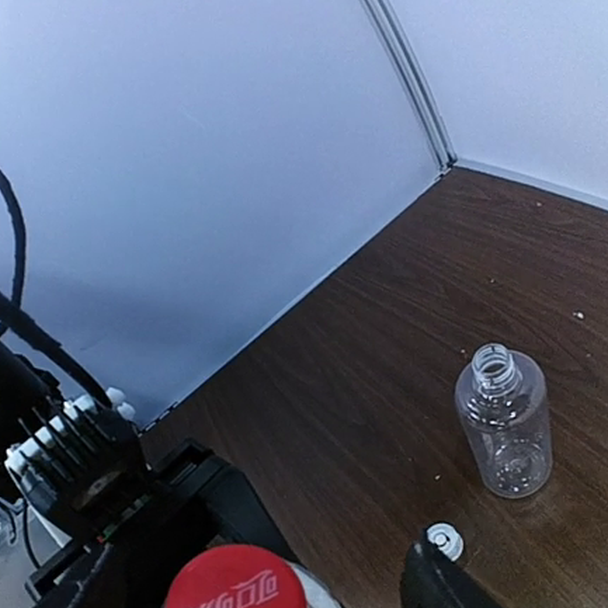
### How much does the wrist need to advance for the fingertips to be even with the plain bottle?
17.2 cm

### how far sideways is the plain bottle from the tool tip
16.6 cm to the right

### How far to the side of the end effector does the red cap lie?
0.5 cm to the left

